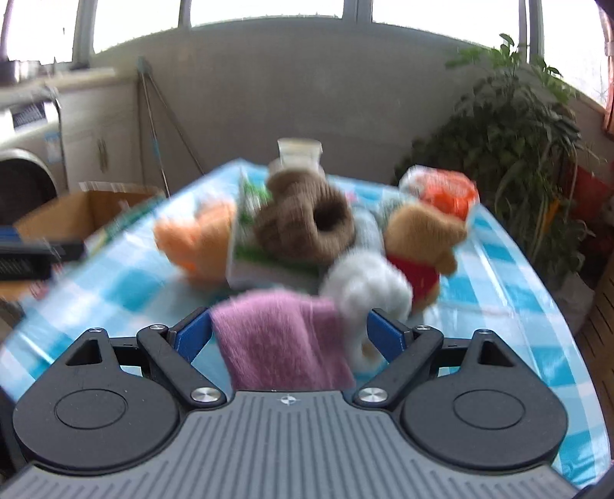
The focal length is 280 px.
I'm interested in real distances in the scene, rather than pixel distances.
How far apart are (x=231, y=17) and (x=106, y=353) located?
1263 mm

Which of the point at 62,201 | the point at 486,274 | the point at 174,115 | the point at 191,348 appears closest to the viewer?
the point at 191,348

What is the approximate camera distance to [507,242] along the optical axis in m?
0.34

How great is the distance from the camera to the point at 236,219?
0.595 feet

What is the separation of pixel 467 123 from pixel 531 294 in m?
0.71

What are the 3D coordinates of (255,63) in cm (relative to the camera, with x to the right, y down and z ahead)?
(-13.6, -67.5, 92.5)

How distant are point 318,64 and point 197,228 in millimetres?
916

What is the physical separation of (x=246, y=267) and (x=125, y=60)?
149.6 centimetres

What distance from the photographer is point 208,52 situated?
0.94m

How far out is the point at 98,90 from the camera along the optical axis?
862 millimetres

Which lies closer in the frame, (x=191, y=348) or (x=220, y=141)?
(x=191, y=348)

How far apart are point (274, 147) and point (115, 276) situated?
0.92 metres

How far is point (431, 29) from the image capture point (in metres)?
0.72

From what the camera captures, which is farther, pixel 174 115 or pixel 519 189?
pixel 174 115

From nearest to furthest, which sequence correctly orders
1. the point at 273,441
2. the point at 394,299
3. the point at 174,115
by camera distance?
1. the point at 273,441
2. the point at 394,299
3. the point at 174,115

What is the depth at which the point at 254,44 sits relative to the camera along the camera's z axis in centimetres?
89.0

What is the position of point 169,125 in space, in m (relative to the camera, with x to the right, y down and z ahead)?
(-0.550, -0.519, 1.128)

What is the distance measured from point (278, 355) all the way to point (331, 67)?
1017 millimetres

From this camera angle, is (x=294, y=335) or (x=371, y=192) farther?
(x=371, y=192)

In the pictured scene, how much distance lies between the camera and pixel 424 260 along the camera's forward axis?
18.6cm

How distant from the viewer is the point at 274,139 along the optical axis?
104.3 centimetres

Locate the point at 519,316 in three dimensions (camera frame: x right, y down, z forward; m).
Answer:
(0.229, 0.077, 0.208)

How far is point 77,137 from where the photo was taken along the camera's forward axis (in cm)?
83.4
